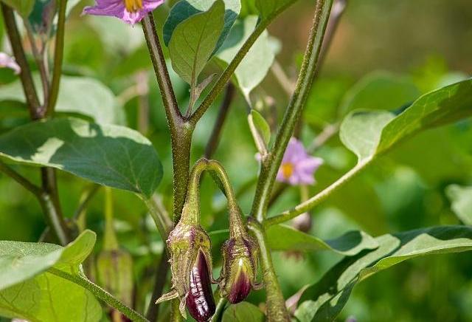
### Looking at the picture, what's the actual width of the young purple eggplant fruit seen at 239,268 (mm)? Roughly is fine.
It's about 20 mm across.

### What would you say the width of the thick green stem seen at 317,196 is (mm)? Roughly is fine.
Looks like 5 mm.

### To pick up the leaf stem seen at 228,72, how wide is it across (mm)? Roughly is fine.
5 mm wide.

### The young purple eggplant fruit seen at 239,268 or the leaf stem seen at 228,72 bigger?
Larger one: the leaf stem.

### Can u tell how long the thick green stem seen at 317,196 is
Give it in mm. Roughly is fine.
It's 77 mm long.

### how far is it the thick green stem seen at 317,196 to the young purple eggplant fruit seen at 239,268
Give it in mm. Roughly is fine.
About 96 mm.

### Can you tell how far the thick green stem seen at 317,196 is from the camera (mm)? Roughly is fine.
Depth: 773 mm.

